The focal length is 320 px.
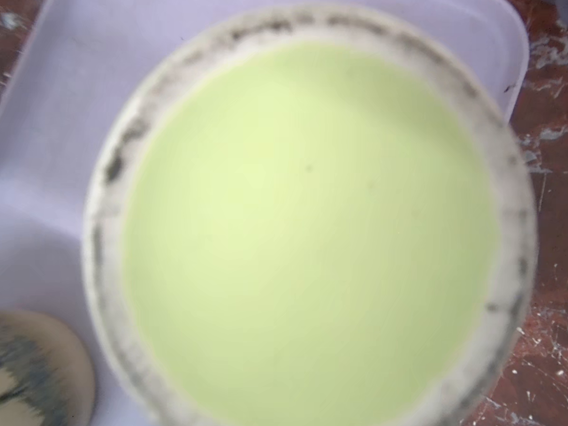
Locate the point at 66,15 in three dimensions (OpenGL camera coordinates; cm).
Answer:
(-13.2, 11.4, -19.9)

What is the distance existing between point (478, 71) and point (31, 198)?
276 mm

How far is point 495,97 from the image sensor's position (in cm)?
17.6

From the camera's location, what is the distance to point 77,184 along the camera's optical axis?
202 millimetres

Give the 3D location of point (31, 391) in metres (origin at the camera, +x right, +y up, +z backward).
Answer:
(-0.108, -0.071, -0.154)

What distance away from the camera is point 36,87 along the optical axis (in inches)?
7.93

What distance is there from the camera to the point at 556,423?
0.591 feet

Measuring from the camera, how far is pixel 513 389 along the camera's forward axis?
0.182 metres

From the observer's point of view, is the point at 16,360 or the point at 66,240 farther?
the point at 66,240

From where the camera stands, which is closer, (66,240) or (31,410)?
(31,410)

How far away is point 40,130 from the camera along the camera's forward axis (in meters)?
0.204

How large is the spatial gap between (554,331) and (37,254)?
305 mm

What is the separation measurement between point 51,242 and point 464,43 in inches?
10.62

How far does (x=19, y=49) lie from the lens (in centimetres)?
20.9

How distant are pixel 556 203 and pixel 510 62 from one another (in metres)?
0.083

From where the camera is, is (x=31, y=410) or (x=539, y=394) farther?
(x=539, y=394)

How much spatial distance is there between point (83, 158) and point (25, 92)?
0.049 metres

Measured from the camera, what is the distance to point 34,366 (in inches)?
6.32

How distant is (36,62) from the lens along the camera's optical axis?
0.197m

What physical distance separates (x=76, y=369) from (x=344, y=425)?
0.170 m

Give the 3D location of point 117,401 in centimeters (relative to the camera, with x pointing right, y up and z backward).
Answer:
(-9.4, -10.0, -20.1)
